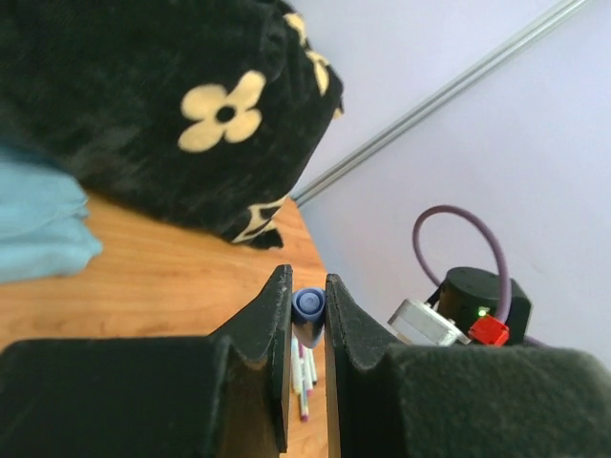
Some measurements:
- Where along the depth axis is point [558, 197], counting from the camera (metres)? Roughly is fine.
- 0.76 metres
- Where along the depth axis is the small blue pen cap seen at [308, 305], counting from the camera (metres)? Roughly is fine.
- 0.12 metres
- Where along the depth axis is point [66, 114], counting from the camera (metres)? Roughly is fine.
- 0.31 metres
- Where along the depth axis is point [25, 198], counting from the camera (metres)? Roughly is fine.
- 0.34 metres
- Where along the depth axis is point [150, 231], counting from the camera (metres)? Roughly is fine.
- 0.50 metres
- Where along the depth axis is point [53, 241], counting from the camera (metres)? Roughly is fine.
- 0.34 metres
